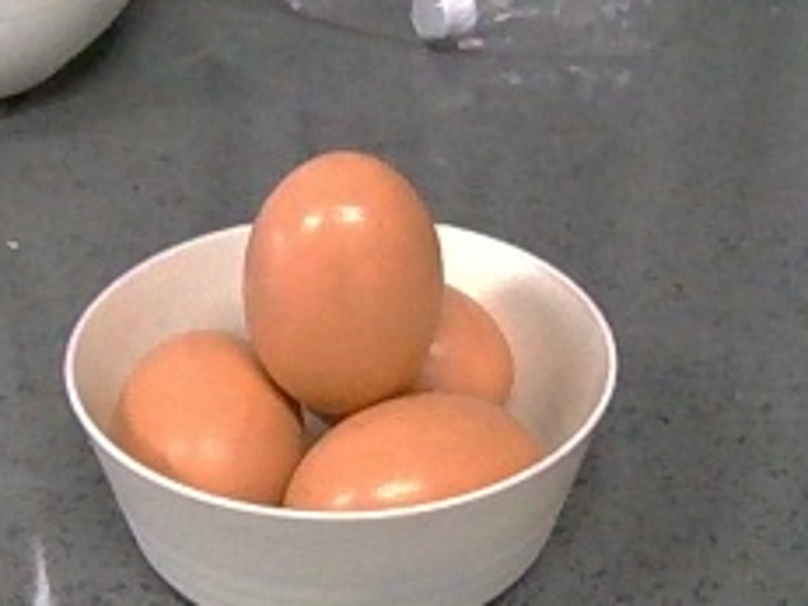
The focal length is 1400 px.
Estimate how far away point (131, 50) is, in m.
0.589
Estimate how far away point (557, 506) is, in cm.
28.9
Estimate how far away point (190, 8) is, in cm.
63.9
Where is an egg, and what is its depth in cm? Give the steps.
Location: (344, 250)
Edges: (342, 152), (342, 415)
Size in pixels = 415 - 152 = 263 px
Real size: about 5.6 cm
Distance from the camera = focal length * real size / size in pixels = 1400 * 5.6 / 263 = 29.8 cm
